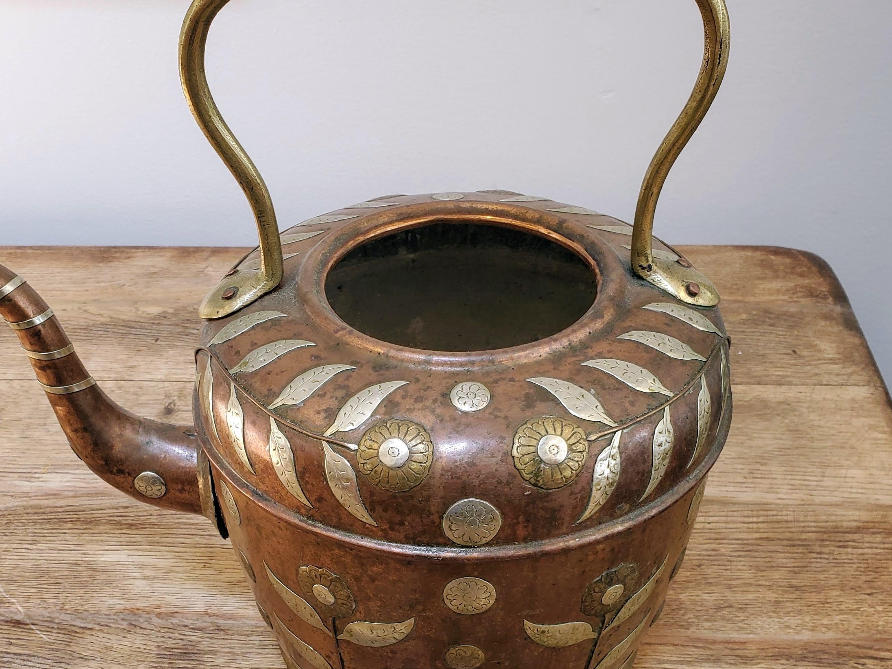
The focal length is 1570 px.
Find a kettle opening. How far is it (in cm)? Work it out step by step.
Position in the image: (461, 287)
Endpoints: (325, 287), (596, 285)
Size in the image = sqrt((596 - 325)^2 + (287 - 285)^2) = 271 px
True size ≈ 11.7 cm
Distance from the camera = focal length * true size / size in the image = 1570 * 11.7 / 271 = 67.8 cm
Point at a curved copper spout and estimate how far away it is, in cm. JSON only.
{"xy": [68, 380], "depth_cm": 66.2}
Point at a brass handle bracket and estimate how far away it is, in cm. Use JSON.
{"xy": [219, 126], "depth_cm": 59.7}
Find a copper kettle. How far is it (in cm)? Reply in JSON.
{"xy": [436, 363], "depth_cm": 56.9}
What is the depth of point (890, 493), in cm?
79.3
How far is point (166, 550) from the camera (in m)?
0.79
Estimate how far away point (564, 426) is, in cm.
55.2
